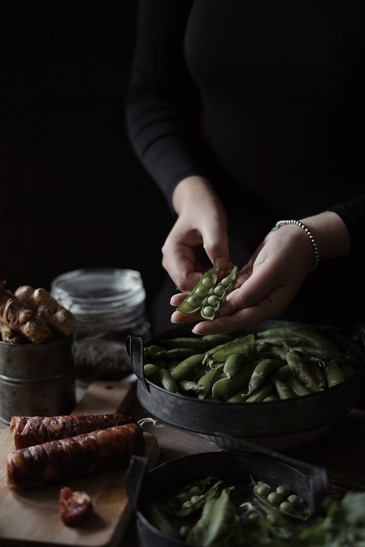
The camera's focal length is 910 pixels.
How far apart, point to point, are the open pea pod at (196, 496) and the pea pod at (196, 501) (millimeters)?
5 millimeters
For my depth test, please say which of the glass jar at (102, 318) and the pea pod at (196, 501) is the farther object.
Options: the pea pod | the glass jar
the glass jar
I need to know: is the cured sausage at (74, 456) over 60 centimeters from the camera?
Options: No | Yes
Yes
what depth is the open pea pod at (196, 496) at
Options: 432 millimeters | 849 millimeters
849 millimeters
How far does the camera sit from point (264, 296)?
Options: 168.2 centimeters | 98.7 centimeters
98.7 centimeters
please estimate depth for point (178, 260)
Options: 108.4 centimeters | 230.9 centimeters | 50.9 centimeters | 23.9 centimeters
108.4 centimeters
